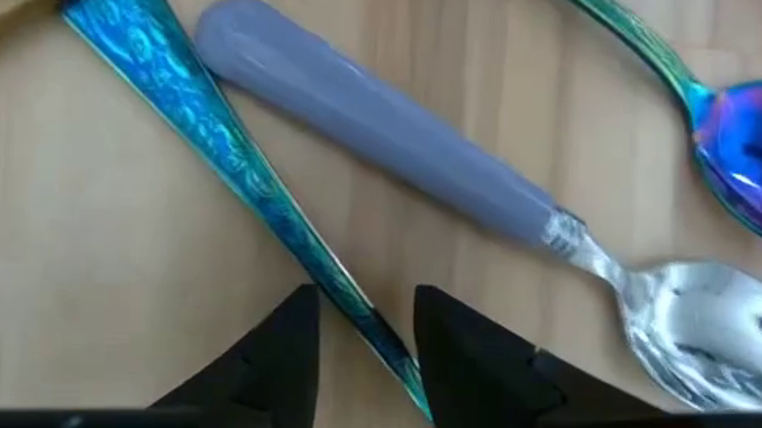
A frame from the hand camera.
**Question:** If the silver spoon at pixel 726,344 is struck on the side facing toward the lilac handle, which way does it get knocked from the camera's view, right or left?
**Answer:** right

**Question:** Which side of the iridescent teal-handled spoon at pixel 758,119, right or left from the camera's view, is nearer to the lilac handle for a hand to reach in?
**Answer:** left

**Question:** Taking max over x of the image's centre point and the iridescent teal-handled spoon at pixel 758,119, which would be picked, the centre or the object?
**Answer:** the object

